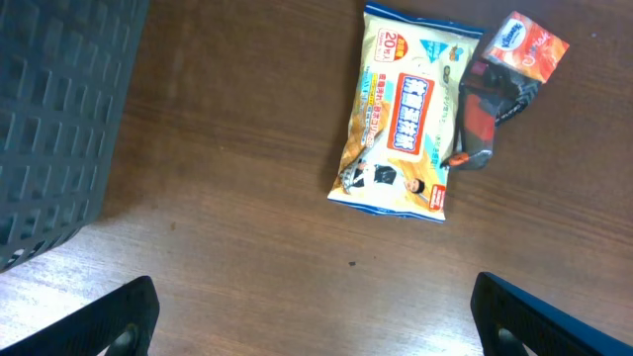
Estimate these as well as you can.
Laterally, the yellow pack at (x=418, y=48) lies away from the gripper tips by 11.1 centimetres to the right.
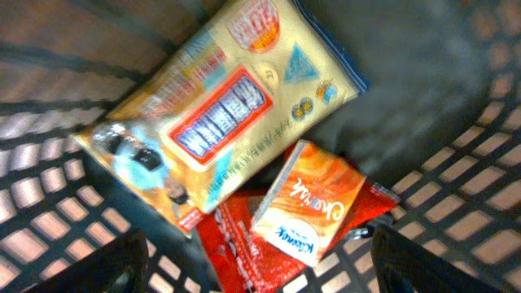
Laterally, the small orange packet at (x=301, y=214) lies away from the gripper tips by 2.8 centimetres to the right.
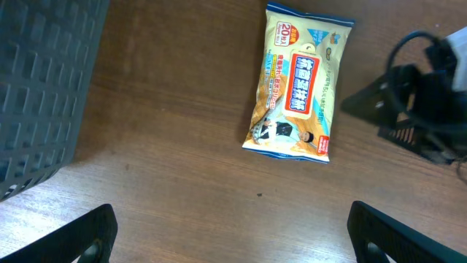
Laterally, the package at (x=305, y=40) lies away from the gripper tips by 10.6 centimetres to the right.
